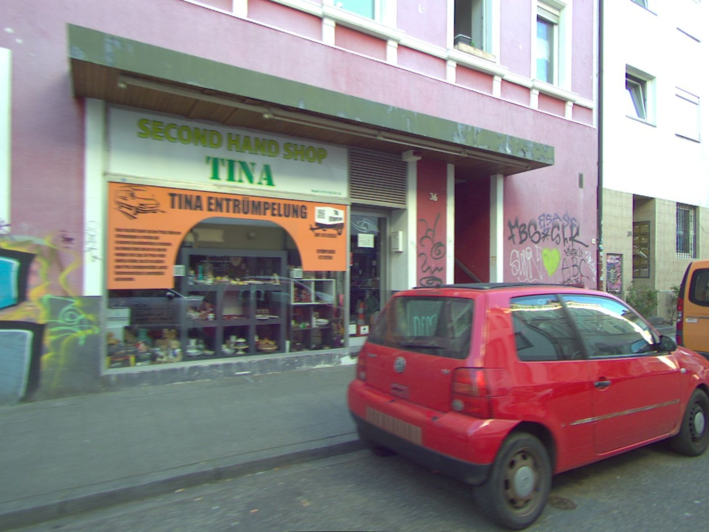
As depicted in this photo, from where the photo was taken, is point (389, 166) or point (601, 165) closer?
point (389, 166)

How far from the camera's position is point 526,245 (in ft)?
28.8

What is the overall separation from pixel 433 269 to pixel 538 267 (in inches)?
110

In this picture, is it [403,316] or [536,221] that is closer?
[403,316]

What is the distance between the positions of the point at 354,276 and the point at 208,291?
12.8ft

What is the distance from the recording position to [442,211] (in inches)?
298

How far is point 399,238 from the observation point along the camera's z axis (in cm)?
724

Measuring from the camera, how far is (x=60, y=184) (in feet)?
15.1

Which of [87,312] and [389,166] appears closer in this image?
[87,312]

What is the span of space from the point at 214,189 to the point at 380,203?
2.64m

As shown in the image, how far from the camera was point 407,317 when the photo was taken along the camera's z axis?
333cm

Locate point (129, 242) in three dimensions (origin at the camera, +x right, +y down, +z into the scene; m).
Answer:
(-2.64, -0.26, 5.02)

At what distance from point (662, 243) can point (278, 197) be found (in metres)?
11.0

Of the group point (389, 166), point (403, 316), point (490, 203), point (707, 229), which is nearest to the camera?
point (403, 316)

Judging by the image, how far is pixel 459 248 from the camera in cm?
899

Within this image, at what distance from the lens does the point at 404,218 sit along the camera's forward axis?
721cm

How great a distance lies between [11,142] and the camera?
439 cm

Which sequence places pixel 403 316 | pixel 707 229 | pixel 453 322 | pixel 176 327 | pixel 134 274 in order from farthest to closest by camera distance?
pixel 707 229 > pixel 176 327 > pixel 134 274 > pixel 403 316 > pixel 453 322

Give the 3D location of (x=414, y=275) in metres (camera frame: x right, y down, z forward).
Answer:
(0.99, 0.16, 7.26)

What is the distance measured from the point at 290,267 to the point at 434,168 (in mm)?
3022

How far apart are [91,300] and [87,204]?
1.03 meters

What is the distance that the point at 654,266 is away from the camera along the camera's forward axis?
1175 cm

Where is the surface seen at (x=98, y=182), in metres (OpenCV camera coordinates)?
(-2.89, -0.91, 4.85)
